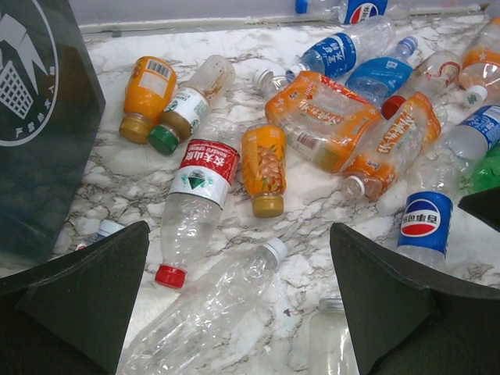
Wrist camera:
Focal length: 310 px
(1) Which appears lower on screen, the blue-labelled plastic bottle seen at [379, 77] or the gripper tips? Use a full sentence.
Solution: The gripper tips are lower in the picture.
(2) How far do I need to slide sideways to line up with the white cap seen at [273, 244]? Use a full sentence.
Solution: Compared with the fingertips, the white cap seen at [273, 244] sits off to the side by 3.2 centimetres right.
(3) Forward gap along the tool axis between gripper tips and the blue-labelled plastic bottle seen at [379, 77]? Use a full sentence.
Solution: Projected onto the approach axis, the distance from the fingertips to the blue-labelled plastic bottle seen at [379, 77] comes to 36.8 centimetres.
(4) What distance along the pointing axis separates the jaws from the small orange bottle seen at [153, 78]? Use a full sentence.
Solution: The small orange bottle seen at [153, 78] lies ahead of the gripper tips, along the gripper axis, by 31.0 centimetres.
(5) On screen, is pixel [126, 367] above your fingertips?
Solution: No.
